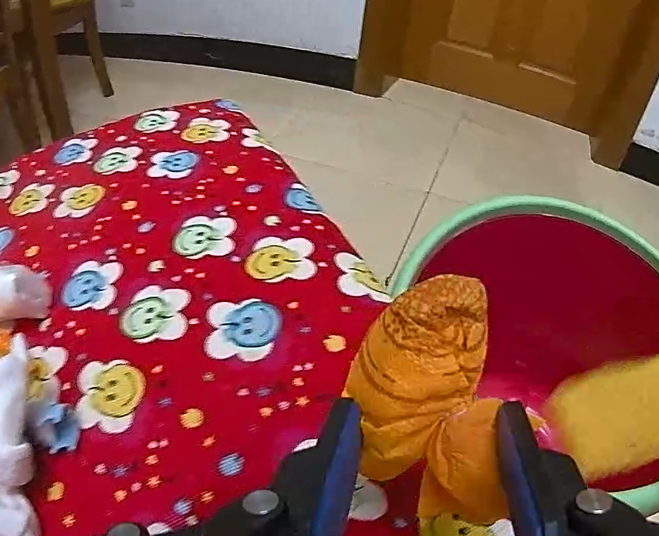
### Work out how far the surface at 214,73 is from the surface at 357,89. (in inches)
23.4 inches

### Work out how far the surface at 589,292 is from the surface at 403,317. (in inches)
12.4 inches

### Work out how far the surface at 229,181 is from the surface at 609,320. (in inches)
13.0 inches

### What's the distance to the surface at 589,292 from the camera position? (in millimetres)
361 millimetres

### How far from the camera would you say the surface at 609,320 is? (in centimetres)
36.0 centimetres

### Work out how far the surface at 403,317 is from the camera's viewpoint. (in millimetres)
119 millimetres

